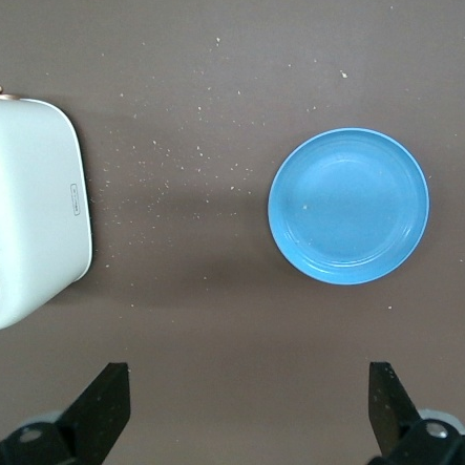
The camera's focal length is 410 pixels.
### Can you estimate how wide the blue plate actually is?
roughly 7.8 inches

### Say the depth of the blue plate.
roughly 20.3 inches

